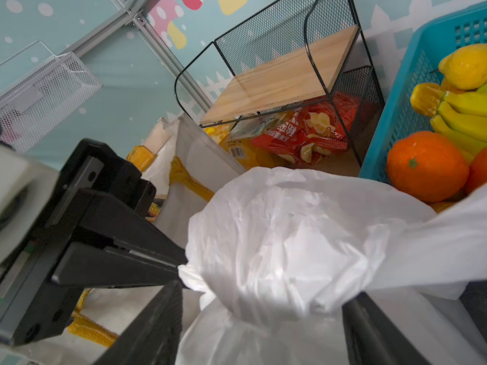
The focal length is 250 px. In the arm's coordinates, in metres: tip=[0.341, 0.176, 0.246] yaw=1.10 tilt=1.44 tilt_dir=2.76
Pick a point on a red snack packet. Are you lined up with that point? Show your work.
Red snack packet: pixel (308, 138)
Spot straight below the gripper: (259, 298)
Offset right in the picture ≈ 0.010 m
Offset up in the picture ≈ 0.283 m
Picture right, in the arm's axes = (cos(yaw), sin(yaw)) = (cos(1.10), sin(1.10)) = (0.454, 0.891)
Picture up, in the arm's axes = (-sin(yaw), cos(yaw)) = (-0.891, 0.454)
Move = offset right × picture right + offset up × picture up = 0.010 × (0.454, 0.891) + 0.283 × (-0.891, 0.454) = (-0.248, 0.137) m
Goal = tip + move = (0.341, 0.176) + (-0.248, 0.137) = (0.093, 0.313) m
Length of the move = √((-0.248)² + 0.137²) = 0.283 m
Lined up (within 0.02 m)? 0.283 ≥ 0.02, so no
